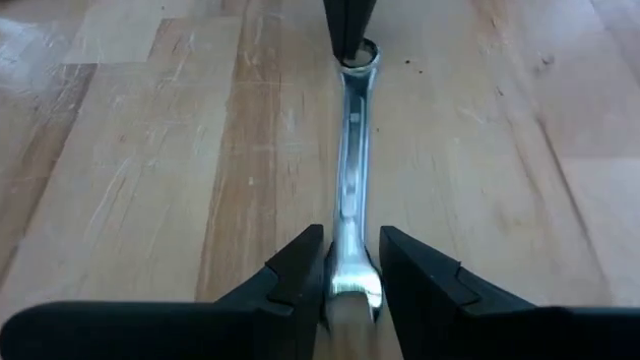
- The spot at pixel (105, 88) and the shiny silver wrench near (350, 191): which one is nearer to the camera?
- the shiny silver wrench near (350, 191)
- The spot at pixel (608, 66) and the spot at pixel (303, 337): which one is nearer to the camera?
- the spot at pixel (303, 337)
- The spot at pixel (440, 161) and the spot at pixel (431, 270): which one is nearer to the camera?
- the spot at pixel (431, 270)
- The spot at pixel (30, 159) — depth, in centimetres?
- approx. 14 cm
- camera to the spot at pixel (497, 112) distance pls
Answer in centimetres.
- approx. 14 cm
